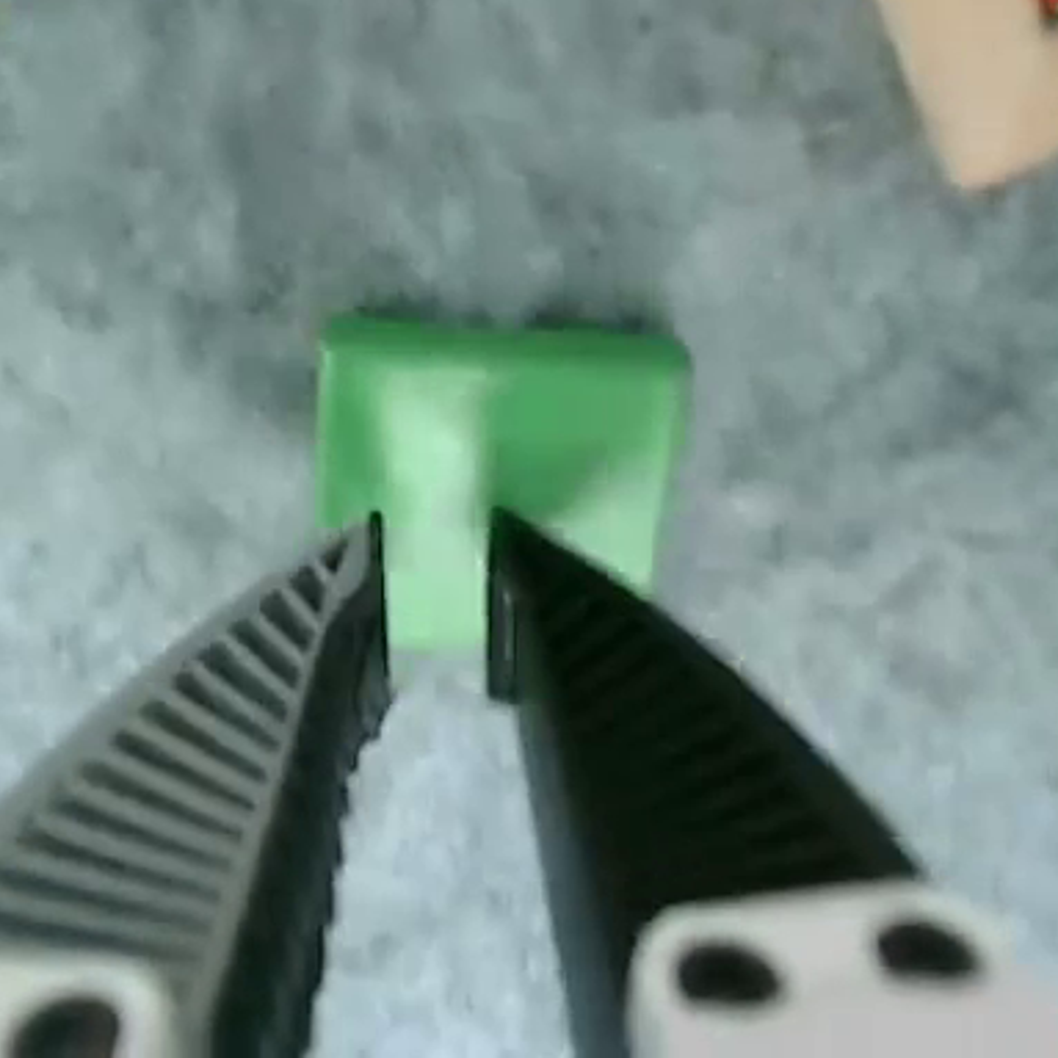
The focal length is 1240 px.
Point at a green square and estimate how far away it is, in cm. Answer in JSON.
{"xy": [506, 424], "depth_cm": 12.2}
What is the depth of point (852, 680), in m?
0.150
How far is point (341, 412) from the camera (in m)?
0.121
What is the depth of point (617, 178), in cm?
11.8
